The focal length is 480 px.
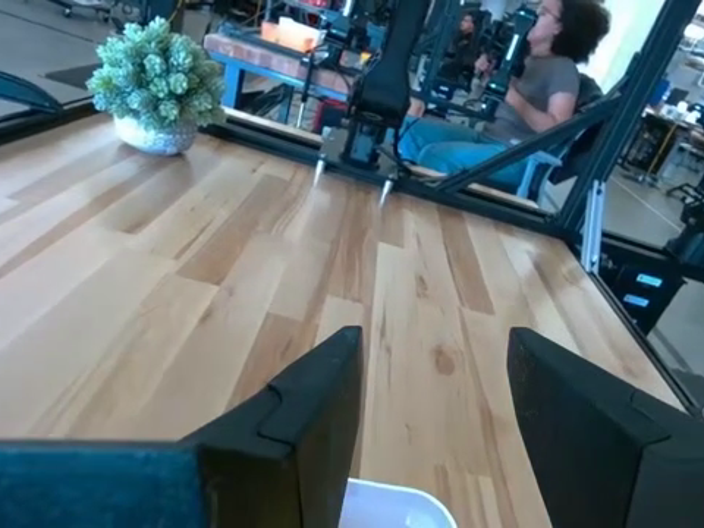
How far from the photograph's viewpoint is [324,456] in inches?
2.80

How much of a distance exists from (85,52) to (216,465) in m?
5.516

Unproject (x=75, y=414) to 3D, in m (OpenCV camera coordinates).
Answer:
(-0.154, 0.084, 0.280)

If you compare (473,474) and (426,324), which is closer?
(473,474)

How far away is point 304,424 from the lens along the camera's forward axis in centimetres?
6.4

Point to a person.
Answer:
(544, 59)

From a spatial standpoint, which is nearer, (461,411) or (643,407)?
(643,407)

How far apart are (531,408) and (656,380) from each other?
475 mm

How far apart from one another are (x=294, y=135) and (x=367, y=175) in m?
0.159

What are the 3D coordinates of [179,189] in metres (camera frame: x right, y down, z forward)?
(-0.193, -0.083, 0.558)

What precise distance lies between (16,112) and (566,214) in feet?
2.516

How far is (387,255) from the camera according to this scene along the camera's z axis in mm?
552

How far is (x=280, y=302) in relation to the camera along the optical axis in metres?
0.419

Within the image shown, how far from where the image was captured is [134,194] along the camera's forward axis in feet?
1.704

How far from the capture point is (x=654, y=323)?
32.48 inches

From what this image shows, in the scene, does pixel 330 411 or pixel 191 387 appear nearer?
pixel 330 411

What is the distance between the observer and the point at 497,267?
0.605 m

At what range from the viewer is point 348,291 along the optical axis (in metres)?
0.463
